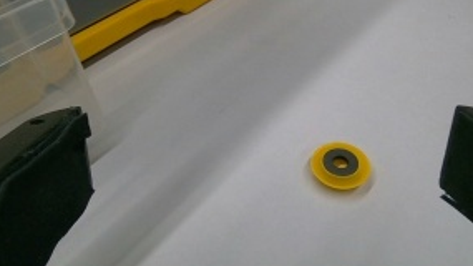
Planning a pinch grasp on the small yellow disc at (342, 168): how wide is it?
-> 3.0 centimeters
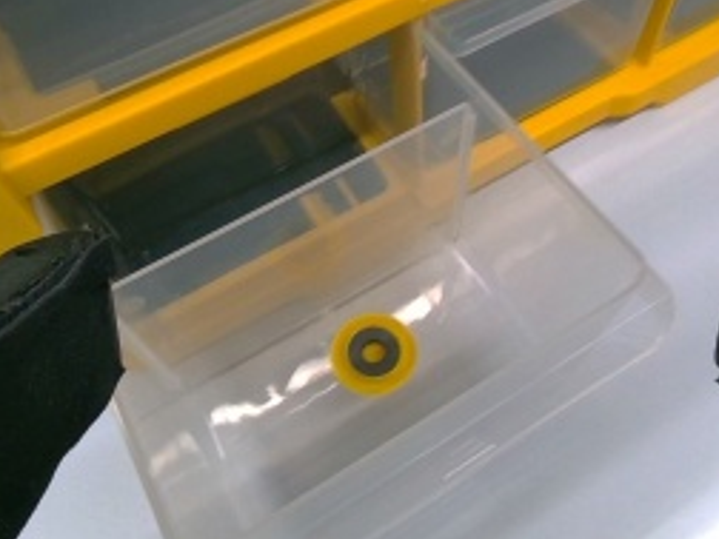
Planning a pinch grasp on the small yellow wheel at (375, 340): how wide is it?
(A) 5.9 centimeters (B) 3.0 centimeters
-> B
